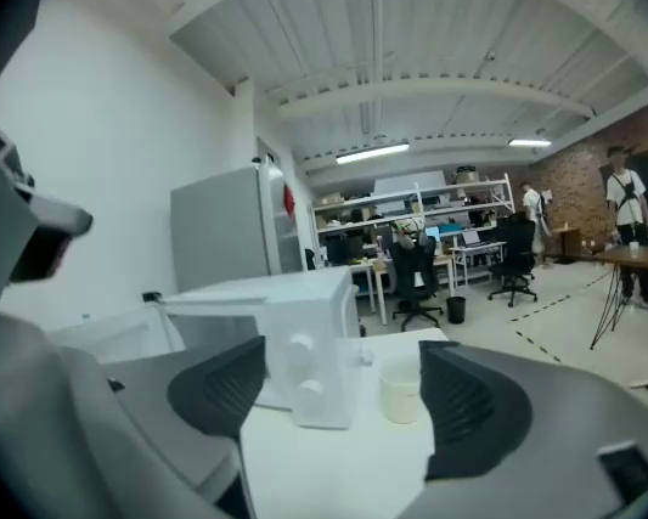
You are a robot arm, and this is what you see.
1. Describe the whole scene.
A wide-angle view shows a bright workspace with a white corrugated ceiling, a tall grey cabinet and a brick wall on the right. In the foreground, dark gripper fingers sit on either side of a translucent white plastic container and a whitish cup-shaped container on a white surface. Further back there are desks, black office chairs, cluttered shelves and two people standing.
2. the spot at pixel [338, 243] vs the spot at pixel [168, 235], which is further away
spot at pixel [338, 243]
3. Can you tell how far the spot at pixel [310, 128] is from the camera? Use cm.
264
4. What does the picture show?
It shows a gripper's view of white plastic containers on a white surface, with an office-like workshop and two people in the background.
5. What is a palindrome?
A palindrome is a word or phrase that reads the same forwards and backwards, such as "level".
6. The spot at pixel [201, 152] and the spot at pixel [287, 116]: distance? Use cm.
144
7. Which is further into the scene, the point at [400, 394] or the spot at pixel [287, 116]?
spot at pixel [287, 116]
